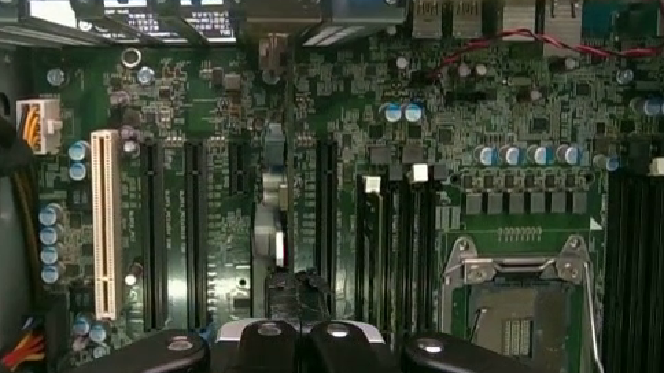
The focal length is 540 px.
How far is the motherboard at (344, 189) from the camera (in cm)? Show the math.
Actual size ≈ 28.1 cm
Edge pixels: (40, 183), (627, 195)
Size in pixels = √((627 − 40)² + (195 − 183)²) = 587 px
Depth = focal length × actual size / size in pixels = 540 × 28.1 / 587 = 25.9 cm
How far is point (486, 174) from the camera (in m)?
0.26
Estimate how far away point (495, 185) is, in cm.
26.0
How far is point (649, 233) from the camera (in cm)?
26.0
